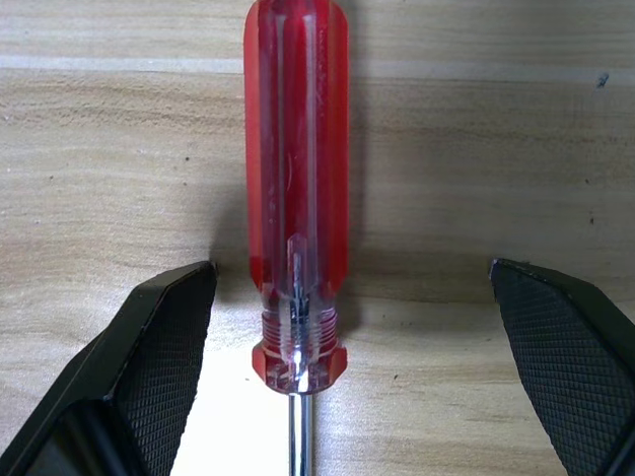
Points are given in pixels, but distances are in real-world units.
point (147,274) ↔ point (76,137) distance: 4.0 centimetres.
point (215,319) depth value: 10.8 centimetres.
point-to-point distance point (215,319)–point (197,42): 7.2 centimetres.
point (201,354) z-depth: 9.1 centimetres.
